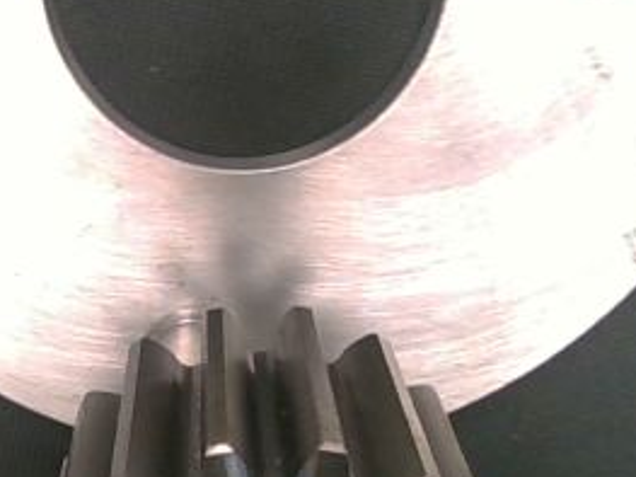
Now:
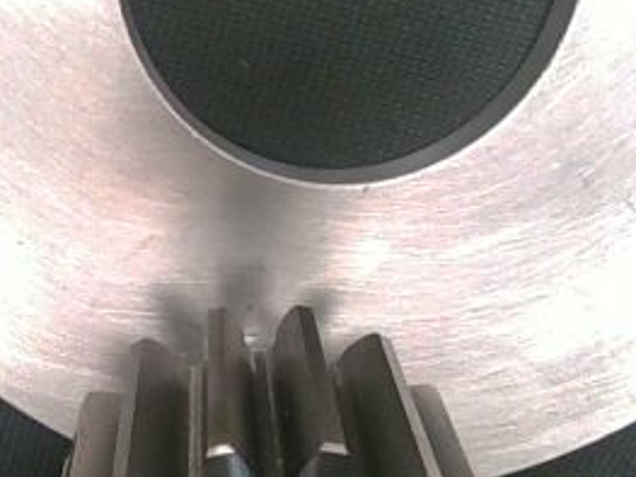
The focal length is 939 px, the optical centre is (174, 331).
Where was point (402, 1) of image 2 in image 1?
[293, 6]
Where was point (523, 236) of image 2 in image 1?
[411, 211]
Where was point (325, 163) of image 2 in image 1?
[237, 151]
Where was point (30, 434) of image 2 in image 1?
out of view
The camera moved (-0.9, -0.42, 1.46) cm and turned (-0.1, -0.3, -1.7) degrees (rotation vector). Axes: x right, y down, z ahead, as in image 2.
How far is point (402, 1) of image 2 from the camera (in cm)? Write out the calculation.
Match in image 1: (293, 6)
Lens distortion: small
With the camera's turn undone = (293, 6) rotated by (0.1, 0.3, 1.7) degrees = (308, 8)
Disparity in x = 308 − 402 = -94 px
Pixels from centre = 308 − 174 = 134 px
Depth = (focal length × move right − pixels from centre × move ahead) ÷ disparity = (939 × (-0.9) − 134 × 1.46) ÷ (-94) = (-845.1 − 195.64) ÷ (-94) = -1040.74 ÷ (-94) = 11.1 cm
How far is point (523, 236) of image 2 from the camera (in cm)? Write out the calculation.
Match in image 1: (411, 211)
Lens distortion: small
With the camera's turn undone = (411, 211) rotated by (0.1, 0.3, 1.7) degrees = (420, 216)
Disparity in x = 420 − 523 = -103 px
Pixels from centre = 420 − 174 = 246 px
Depth = (focal length × move right − pixels from centre × move ahead) ÷ disparity = (939 × (-0.9) − 246 × 1.46) ÷ (-103) = (-845.1 − 359.16) ÷ (-103) = -1204.26 ÷ (-103) = 11.7 cm
